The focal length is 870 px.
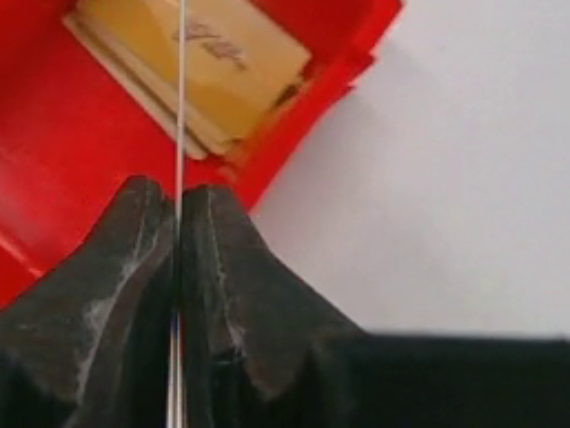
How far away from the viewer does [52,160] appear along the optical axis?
1.129 feet

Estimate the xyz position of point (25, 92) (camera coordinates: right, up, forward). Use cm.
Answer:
(-10.6, 5.0, 34.6)

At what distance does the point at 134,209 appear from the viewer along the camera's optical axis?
0.408ft

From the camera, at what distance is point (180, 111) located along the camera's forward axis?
0.341m

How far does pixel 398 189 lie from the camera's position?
396 mm

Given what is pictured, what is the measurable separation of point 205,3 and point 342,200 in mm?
104

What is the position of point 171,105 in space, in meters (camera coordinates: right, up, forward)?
(-0.046, 0.044, 0.350)

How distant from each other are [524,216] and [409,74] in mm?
83

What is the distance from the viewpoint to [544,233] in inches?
16.37

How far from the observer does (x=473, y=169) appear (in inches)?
16.17

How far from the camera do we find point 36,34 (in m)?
0.339

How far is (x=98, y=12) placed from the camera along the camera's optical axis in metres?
0.346

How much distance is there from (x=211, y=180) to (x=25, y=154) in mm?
77

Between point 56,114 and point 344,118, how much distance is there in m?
0.129

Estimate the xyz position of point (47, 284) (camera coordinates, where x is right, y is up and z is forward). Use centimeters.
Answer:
(-2.6, -0.8, 9.5)

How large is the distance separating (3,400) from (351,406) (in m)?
0.013

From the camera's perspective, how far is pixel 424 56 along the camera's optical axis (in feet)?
1.363
